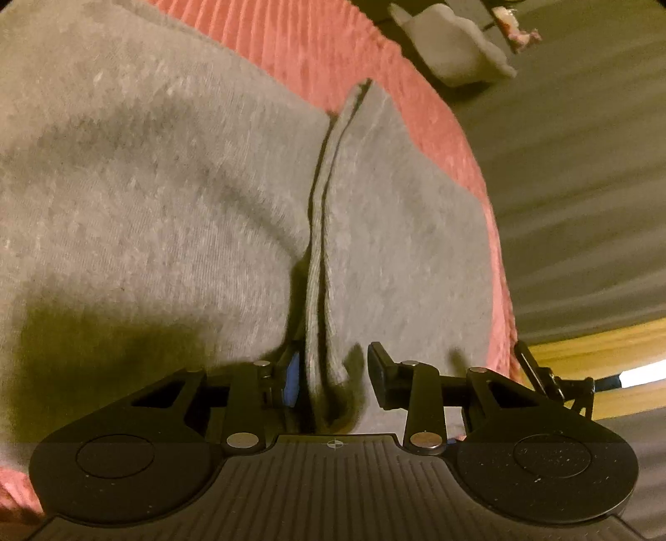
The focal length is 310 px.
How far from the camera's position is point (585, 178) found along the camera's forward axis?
2.943 feet

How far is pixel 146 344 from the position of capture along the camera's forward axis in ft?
0.369

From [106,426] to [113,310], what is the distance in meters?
0.066

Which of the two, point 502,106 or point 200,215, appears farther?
point 502,106

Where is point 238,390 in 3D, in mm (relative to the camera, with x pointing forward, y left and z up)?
(82, 29, -32)

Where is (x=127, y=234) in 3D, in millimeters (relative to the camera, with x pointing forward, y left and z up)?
(110, 90, 19)

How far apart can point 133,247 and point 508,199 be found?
135.5 cm

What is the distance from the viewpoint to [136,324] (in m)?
0.110

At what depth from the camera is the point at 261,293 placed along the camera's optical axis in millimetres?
154

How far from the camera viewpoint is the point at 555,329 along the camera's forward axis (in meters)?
0.960

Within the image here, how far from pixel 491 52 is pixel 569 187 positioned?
0.629 m

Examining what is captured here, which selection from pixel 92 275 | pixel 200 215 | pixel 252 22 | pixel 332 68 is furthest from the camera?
pixel 332 68

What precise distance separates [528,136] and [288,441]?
1.499 metres

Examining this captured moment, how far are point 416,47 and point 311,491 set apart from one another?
1.474 metres

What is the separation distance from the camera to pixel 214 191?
140 mm

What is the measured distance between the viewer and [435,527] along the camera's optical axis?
0.123 ft

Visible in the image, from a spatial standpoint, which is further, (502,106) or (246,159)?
(502,106)

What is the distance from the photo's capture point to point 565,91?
948 mm

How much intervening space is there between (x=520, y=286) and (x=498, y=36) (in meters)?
1.241

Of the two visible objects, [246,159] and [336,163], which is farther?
[336,163]

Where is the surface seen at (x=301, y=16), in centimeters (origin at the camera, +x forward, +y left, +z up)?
(25.1, 4.1, 29.1)

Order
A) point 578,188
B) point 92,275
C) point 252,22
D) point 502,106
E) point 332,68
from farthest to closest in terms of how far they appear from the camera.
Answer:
point 502,106, point 578,188, point 332,68, point 252,22, point 92,275

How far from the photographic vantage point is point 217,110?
13.8cm
